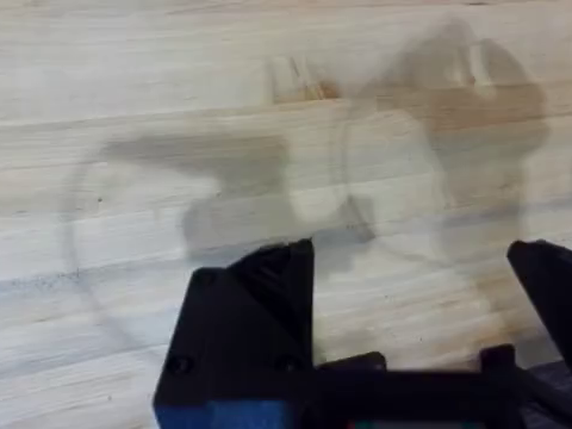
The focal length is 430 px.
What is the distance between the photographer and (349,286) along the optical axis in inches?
18.96

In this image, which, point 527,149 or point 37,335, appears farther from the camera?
point 527,149

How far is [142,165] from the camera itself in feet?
1.413

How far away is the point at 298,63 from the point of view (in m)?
0.450

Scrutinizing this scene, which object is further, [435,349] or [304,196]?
[435,349]

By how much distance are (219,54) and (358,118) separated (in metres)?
0.156

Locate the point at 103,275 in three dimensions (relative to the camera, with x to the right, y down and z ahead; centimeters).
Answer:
(-17.6, 6.0, 43.3)

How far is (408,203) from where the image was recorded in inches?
19.12

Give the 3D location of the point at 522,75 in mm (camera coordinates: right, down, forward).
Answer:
(281, -165, 499)

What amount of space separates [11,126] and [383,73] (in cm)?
36.5

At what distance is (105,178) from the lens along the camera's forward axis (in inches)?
16.76

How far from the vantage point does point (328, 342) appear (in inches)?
19.01

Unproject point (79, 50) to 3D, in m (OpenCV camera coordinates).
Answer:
(-0.189, -0.150, 0.413)

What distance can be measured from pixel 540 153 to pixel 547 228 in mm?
94

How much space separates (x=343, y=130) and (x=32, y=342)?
1.216 feet

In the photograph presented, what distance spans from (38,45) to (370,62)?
31.8cm

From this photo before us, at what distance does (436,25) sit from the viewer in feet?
1.555

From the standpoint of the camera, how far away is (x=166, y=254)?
1.450ft

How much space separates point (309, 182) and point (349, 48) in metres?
0.149

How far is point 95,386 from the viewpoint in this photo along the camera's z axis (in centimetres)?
44.0
